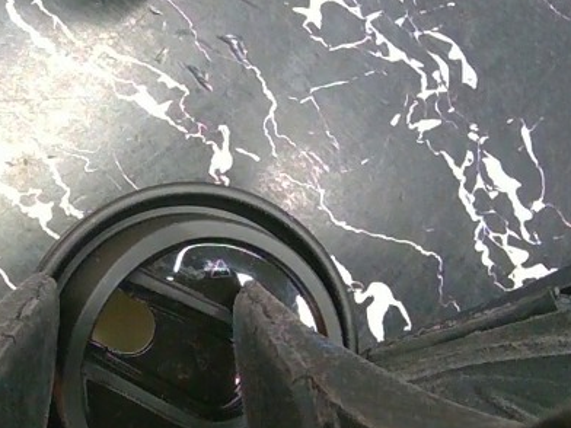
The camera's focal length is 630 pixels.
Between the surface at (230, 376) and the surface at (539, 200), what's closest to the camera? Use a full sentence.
Between the surface at (539, 200) and the surface at (230, 376), the nearer to the camera turns out to be the surface at (230, 376).
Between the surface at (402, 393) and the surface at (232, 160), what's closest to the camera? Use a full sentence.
Between the surface at (232, 160) and the surface at (402, 393), the nearer to the camera turns out to be the surface at (402, 393).
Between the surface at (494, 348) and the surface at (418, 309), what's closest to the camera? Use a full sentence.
Between the surface at (418, 309) and the surface at (494, 348), the nearer to the camera turns out to be the surface at (494, 348).
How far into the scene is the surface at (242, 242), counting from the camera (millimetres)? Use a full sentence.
The surface at (242, 242) has a depth from the camera of 155 millimetres.
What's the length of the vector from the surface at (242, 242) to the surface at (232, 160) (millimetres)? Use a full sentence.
The surface at (242, 242) and the surface at (232, 160) are 128 millimetres apart.
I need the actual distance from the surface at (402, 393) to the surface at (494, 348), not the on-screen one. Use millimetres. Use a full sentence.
The direct distance between the surface at (402, 393) and the surface at (494, 348) works out to 66 millimetres.
